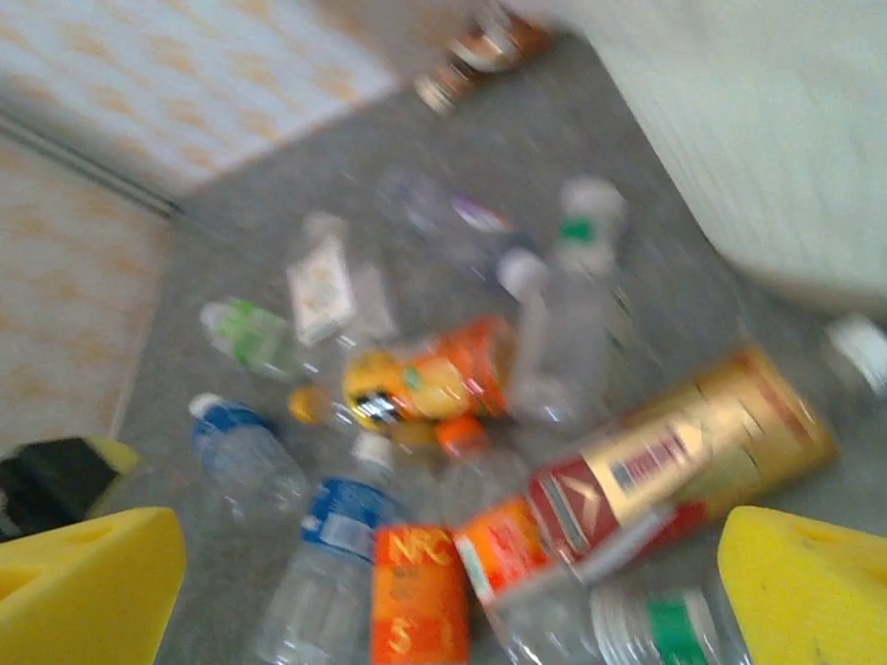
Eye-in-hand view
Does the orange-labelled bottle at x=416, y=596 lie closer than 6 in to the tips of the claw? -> no
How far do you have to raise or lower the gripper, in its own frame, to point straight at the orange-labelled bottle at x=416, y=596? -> down: 8.2 in
